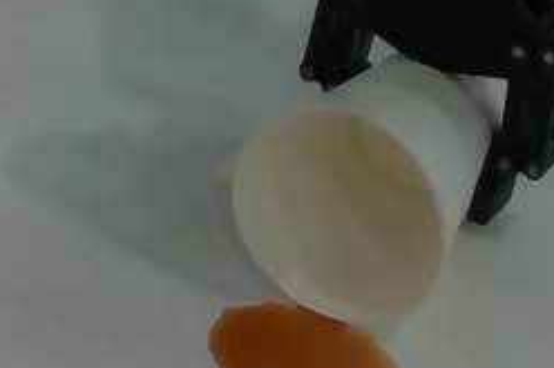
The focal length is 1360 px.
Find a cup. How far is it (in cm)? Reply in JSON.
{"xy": [347, 215], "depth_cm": 44.5}
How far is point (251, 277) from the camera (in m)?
0.439
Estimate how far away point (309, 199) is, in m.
0.447
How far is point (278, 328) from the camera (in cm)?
42.3
